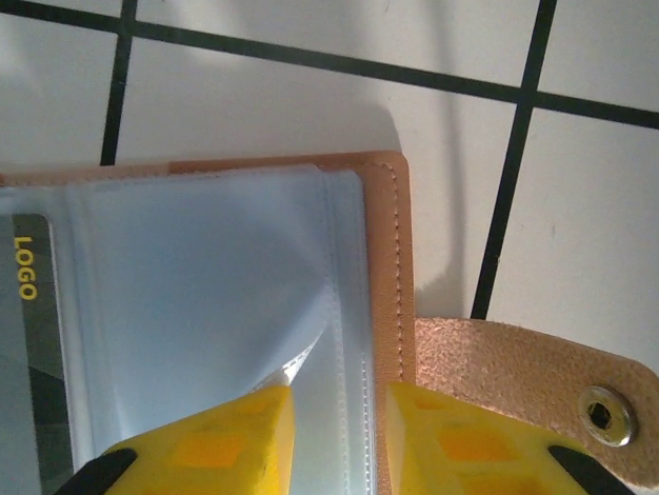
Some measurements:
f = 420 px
From where this photo was taken, how far away is the dark card marked LOGO at (30, 344) (cm)? -> 9.7
Distance from point (644, 154) to the dark card marked LOGO at (30, 344) (cm)? -> 15.3
Is the camera more than 6.5 cm away from point (104, 111)? Return a boolean. -> True
Tell me if point (644, 154) is nearer to the camera than 20 cm. Return a boolean. -> True
Range to point (352, 169) (cm)? -> 9.4
what depth is point (293, 118) at
Use cm. -> 10.2
Can you estimate how far point (41, 42) is from point (352, 169) (cm)? -> 8.5
